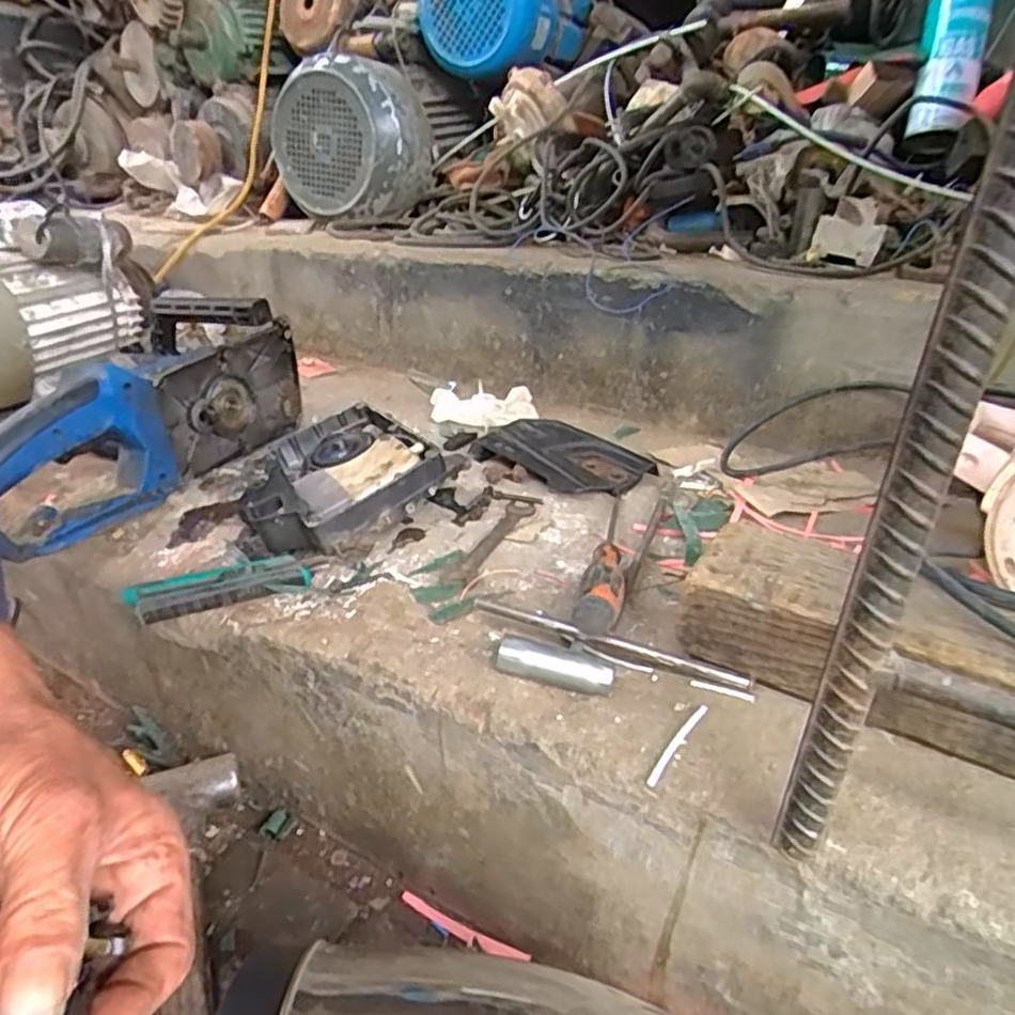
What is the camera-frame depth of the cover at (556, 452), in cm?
72.1
